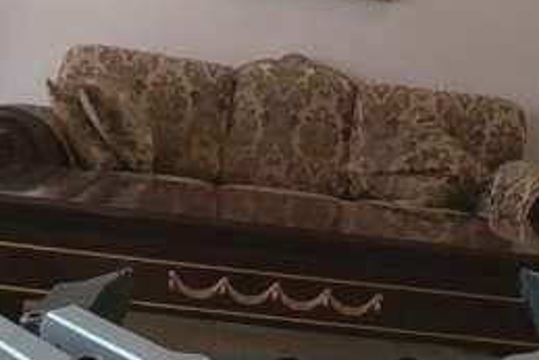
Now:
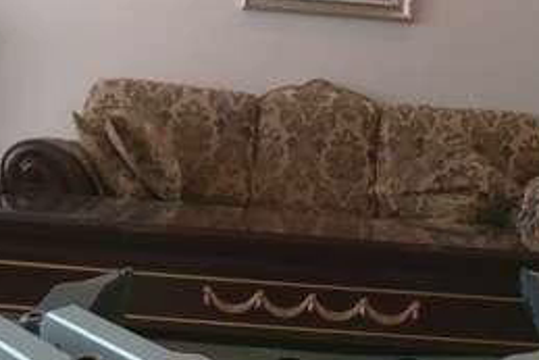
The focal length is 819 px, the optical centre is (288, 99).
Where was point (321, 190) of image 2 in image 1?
[293, 165]
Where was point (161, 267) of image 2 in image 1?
[127, 250]
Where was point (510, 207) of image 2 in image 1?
[480, 191]
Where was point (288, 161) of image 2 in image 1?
[261, 135]
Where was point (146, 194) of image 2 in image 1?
[118, 164]
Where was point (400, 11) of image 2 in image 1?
out of view
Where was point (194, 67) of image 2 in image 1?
[171, 36]
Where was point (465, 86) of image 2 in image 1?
[441, 67]
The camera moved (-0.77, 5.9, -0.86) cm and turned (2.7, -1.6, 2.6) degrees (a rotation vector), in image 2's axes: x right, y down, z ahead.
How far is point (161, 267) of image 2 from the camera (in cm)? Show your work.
Match in image 1: (127, 250)
Lens distortion: small
With the camera's turn undone = (127, 250) rotated by (-2.7, 1.6, -2.6) degrees = (157, 296)
Shift in y = 296 - 267 = 29 px
Pixels from centre = 296 - 99 = 197 px
Depth = (focal length * move down - pixels from centre * move ahead) / shift = (819 * 5.9 - 197 * (-0.86)) / 29 = (4832.1 - (-169.42)) / 29 = 5001.52 / 29 = 172.5 cm
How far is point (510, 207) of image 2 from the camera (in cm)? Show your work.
Match in image 1: (480, 191)
Lens distortion: small
With the camera's turn undone = (480, 191) rotated by (-2.7, 1.6, -2.6) degrees = (510, 222)
Shift in y = 222 - 207 = 15 px
Pixels from centre = 222 - 99 = 123 px
Depth = (focal length * move down - pixels from centre * move ahead) / shift = (819 * 5.9 - 123 * (-0.86)) / 15 = (4832.1 - (-105.78)) / 15 = 4937.88 / 15 = 329.2 cm
